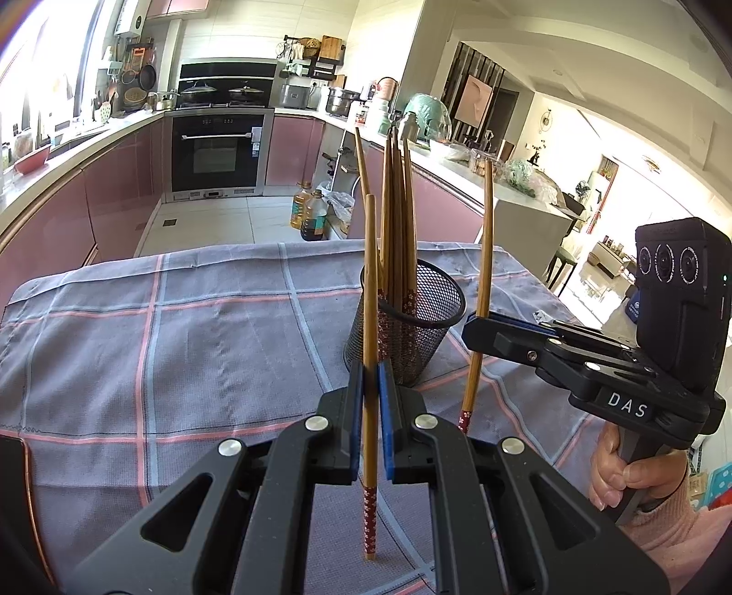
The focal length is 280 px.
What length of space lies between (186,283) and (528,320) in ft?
1.618

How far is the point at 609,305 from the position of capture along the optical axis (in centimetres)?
301.8

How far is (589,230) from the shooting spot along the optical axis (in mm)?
4259

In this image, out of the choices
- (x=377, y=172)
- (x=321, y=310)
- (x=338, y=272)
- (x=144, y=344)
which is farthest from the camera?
(x=377, y=172)

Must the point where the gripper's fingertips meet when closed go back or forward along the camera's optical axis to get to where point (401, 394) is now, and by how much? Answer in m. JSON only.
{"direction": "back", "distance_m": 0.033}

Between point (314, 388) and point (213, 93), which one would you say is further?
point (213, 93)

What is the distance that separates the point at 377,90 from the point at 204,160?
4.731 feet

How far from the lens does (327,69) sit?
6.881ft

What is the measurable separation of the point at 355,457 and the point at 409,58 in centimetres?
202.9

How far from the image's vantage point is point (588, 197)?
4.519 m

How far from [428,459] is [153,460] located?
0.672 feet

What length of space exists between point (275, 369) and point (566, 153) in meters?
6.011

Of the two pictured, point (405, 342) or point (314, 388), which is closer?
point (405, 342)

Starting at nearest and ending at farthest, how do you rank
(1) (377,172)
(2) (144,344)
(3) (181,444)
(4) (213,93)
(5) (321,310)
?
1. (3) (181,444)
2. (2) (144,344)
3. (5) (321,310)
4. (1) (377,172)
5. (4) (213,93)

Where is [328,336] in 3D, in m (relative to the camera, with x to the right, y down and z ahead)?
(-0.042, 0.041, 0.289)

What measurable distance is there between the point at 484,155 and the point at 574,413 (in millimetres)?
973

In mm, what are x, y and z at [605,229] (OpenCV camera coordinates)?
(4464, -1269, 3780)

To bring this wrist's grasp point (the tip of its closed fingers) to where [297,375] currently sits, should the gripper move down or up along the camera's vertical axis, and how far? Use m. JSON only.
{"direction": "down", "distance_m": 0.036}

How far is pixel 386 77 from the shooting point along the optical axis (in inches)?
54.28

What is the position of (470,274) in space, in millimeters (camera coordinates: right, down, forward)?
(177, -38, 466)

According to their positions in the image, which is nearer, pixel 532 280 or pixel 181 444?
pixel 181 444

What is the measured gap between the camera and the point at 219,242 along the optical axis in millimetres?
1608

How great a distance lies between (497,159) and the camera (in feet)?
3.139

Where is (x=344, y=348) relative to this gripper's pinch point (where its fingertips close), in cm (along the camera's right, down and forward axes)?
(-2.4, 1.8, 14.8)

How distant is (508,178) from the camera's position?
1036 mm

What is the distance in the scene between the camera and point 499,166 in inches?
36.97

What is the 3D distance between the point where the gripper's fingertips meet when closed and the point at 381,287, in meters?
0.112
